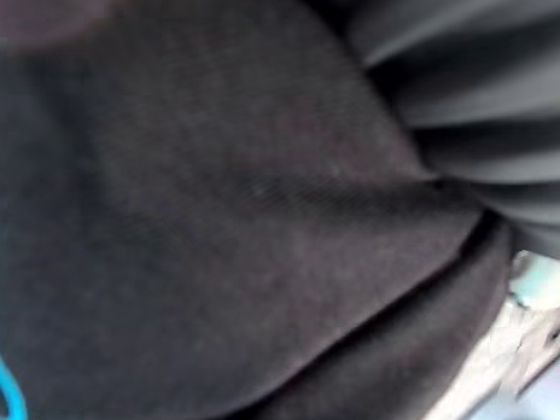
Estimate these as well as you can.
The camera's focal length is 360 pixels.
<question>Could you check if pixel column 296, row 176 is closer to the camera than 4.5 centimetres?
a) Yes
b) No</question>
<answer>b)</answer>
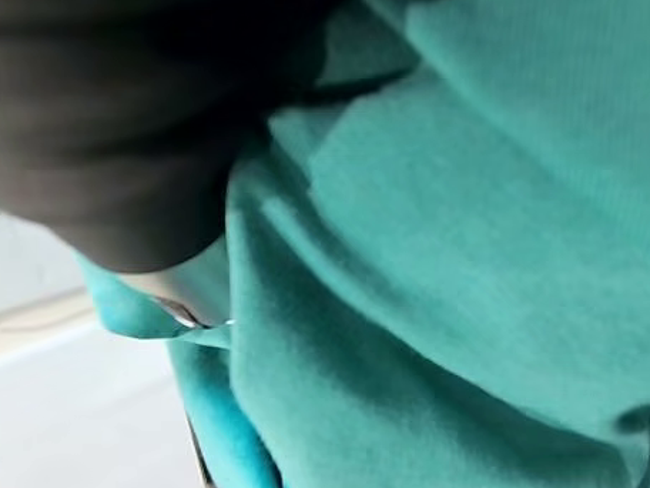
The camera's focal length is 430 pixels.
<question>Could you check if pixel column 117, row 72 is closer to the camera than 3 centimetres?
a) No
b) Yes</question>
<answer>a)</answer>
